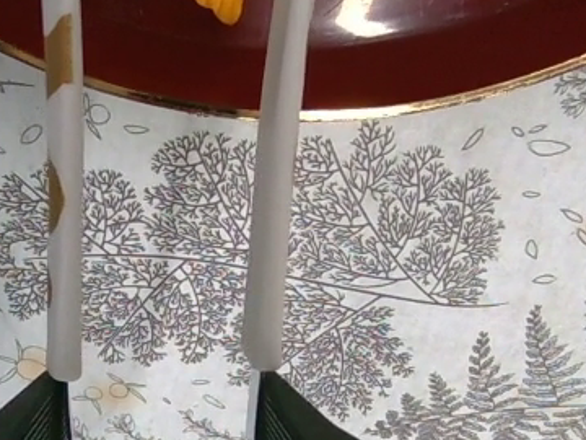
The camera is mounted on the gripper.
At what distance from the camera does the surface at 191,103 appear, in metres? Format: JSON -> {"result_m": 0.161}
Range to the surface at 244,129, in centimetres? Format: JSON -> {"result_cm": 19.5}
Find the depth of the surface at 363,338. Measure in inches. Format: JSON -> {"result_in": 9.1}
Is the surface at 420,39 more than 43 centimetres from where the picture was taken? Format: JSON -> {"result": false}
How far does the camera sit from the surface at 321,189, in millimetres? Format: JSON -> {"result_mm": 206}
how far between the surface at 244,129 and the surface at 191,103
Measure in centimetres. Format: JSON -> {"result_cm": 3.5}
